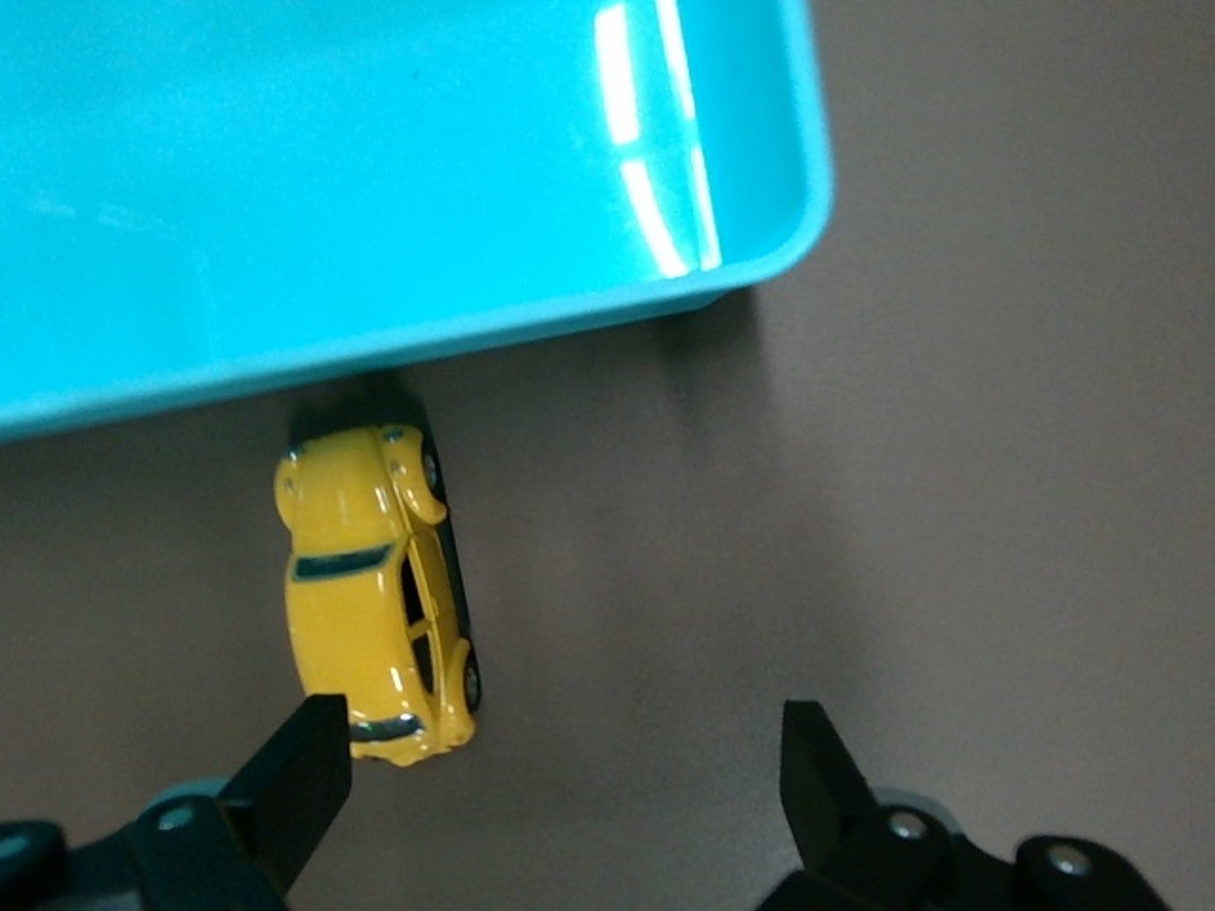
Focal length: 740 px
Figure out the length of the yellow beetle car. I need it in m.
0.104m.
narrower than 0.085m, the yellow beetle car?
Yes.
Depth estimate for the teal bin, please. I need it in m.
0.231m.
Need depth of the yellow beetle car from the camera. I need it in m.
0.206m.
